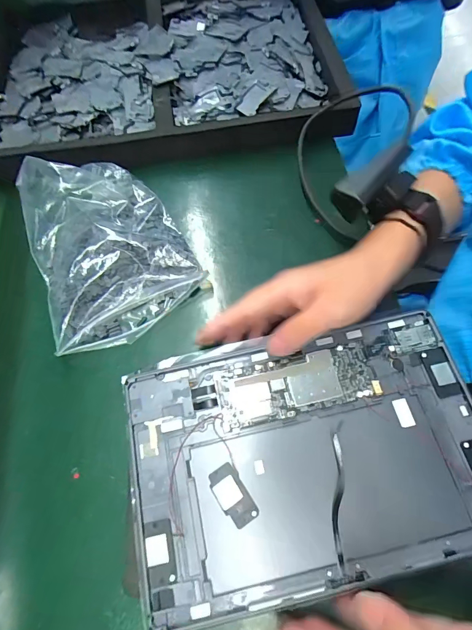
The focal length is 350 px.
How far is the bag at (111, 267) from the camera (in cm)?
33.5
